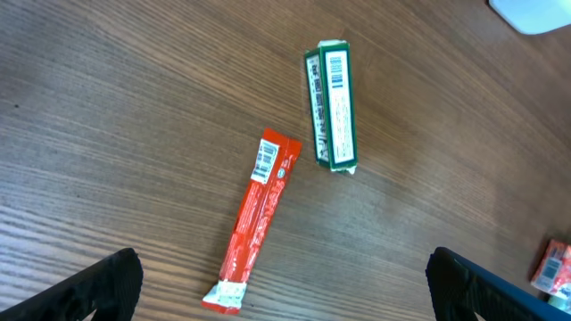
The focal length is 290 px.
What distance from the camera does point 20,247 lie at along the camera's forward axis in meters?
0.187

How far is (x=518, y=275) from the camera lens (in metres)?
0.406

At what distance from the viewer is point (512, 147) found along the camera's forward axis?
357 millimetres

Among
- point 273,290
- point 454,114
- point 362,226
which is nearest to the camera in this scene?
point 273,290

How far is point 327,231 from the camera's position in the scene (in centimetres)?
27.4

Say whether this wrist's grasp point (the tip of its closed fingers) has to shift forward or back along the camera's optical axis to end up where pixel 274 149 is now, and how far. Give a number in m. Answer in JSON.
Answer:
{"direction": "forward", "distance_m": 0.141}

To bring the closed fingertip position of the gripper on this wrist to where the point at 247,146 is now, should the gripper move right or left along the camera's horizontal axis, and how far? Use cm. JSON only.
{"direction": "left", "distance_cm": 3.1}

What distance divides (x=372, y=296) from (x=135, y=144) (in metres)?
0.274

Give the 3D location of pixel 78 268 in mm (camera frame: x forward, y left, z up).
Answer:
(202, 146, -76)

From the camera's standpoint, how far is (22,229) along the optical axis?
0.611 feet

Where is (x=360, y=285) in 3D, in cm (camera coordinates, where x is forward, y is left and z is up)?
(30.0, -7.7, -12.9)

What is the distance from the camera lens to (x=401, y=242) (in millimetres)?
311

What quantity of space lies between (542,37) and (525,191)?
0.193 m

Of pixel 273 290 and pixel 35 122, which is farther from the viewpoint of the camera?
pixel 273 290

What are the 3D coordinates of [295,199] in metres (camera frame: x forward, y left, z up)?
(0.256, -0.008, -0.033)

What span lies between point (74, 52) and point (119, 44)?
1.04 inches

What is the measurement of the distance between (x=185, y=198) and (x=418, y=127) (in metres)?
0.234

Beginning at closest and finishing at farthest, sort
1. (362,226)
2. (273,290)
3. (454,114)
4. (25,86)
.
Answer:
(25,86)
(273,290)
(362,226)
(454,114)

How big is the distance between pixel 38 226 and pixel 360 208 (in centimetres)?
25.5

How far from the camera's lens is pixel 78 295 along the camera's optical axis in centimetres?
6.8

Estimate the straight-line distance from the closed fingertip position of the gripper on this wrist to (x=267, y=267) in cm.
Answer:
17.3

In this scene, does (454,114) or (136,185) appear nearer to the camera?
(136,185)

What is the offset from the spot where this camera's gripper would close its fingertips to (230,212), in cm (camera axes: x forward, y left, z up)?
(14.1, 4.5, -0.8)

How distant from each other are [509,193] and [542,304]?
0.386 m

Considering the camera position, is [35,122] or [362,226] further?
[362,226]

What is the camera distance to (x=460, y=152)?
0.324 metres

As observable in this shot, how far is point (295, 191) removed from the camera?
25.5 centimetres
